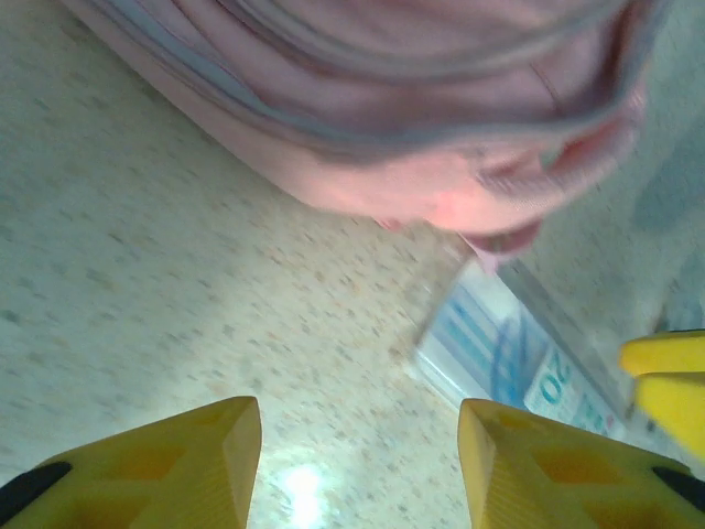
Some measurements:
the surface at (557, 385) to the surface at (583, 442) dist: 24.4 centimetres
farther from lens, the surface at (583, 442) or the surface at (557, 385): the surface at (557, 385)
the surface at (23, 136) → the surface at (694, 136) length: 48.6 centimetres
